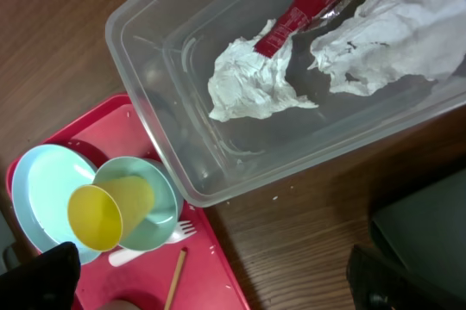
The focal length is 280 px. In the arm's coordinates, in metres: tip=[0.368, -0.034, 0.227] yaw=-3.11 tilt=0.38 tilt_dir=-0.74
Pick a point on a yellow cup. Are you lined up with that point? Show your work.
Yellow cup: at (97, 210)
Where the gripper would land: (272, 152)
Gap right in the picture ≈ -0.199 m
Gap up in the picture ≈ -0.073 m
Picture right, in the arm's axes = (cos(yaw), sin(yaw)) = (cos(-3.11), sin(-3.11)) = (-1.000, -0.032)
Picture up, in the arm's axes = (-sin(yaw), cos(yaw)) = (0.032, -1.000)
Move = gap right × picture right + gap up × picture up = -0.199 × (-1.000, -0.032) + (-0.073) × (0.032, -1.000) = (0.197, 0.079) m
Target = tip + move = (0.368, -0.034) + (0.197, 0.079) = (0.565, 0.045) m
Length of the move = √(0.197² + 0.079²) = 0.212 m
Lined up (within 0.02 m)? 0.212 ≥ 0.02, so no
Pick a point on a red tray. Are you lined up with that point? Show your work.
Red tray: at (105, 134)
Where the gripper would land: (272, 152)
Gap right in the picture ≈ -0.222 m
Gap up in the picture ≈ 0.014 m
Picture right, in the arm's axes = (cos(yaw), sin(yaw)) = (cos(-3.11), sin(-3.11)) = (-1.000, -0.032)
Picture up, in the arm's axes = (-sin(yaw), cos(yaw)) = (0.032, -1.000)
Move = gap right × picture right + gap up × picture up = -0.222 × (-1.000, -0.032) + 0.014 × (0.032, -1.000) = (0.222, -0.007) m
Target = tip + move = (0.368, -0.034) + (0.222, -0.007) = (0.590, -0.041) m
Length of the move = √(0.222² + (-0.007)²) = 0.222 m
Lined up (within 0.02 m)? 0.222 ≥ 0.02, so no
